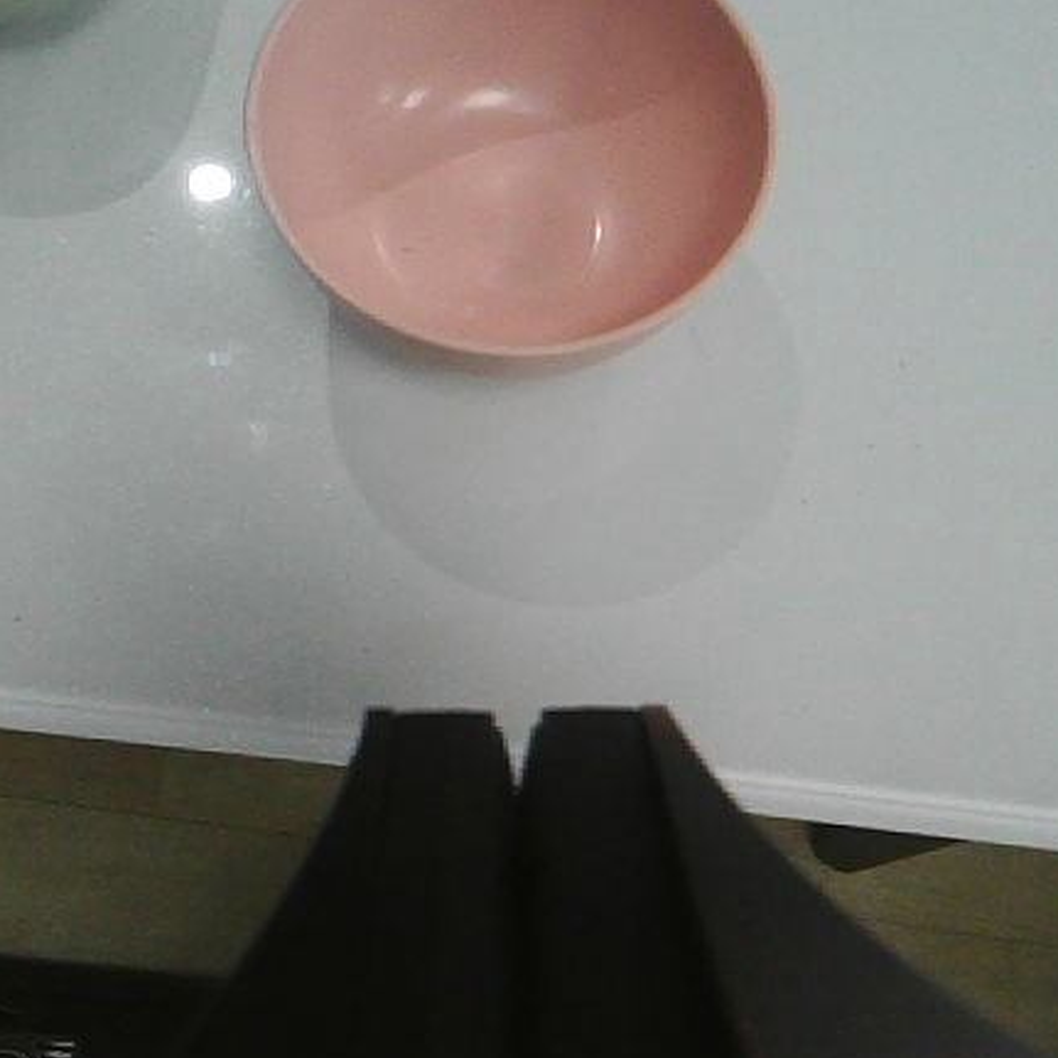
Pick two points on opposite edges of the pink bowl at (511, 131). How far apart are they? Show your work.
Actual size ≈ 13.2 cm
Opposite edges: (251, 136), (769, 136)
Size in pixels = 769 - 251 = 518 px
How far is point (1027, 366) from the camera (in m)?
0.35
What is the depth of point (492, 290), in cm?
34.1
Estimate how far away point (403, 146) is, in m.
0.36
